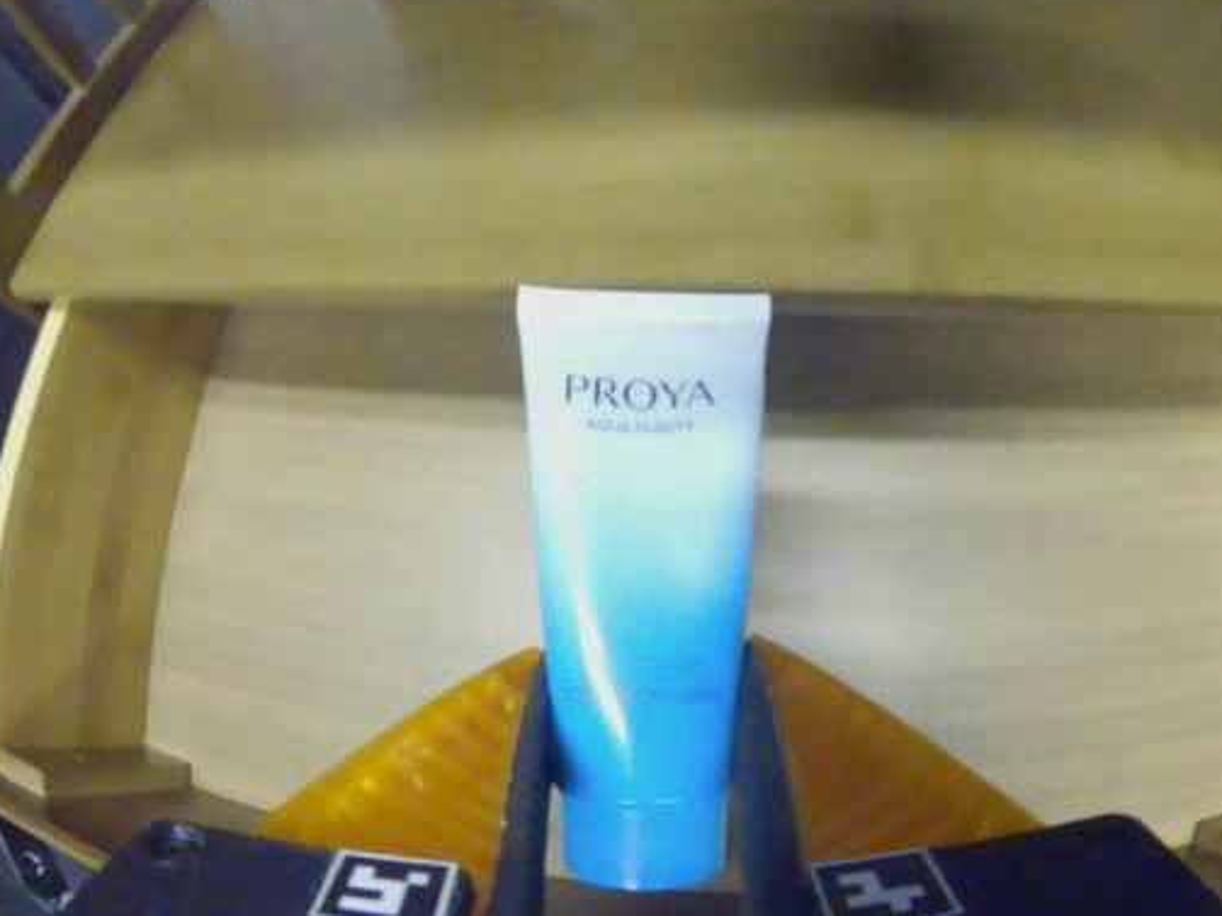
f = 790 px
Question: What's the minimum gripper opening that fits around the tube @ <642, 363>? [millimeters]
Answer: 33 mm

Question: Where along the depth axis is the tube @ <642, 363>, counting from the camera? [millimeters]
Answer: 114 mm

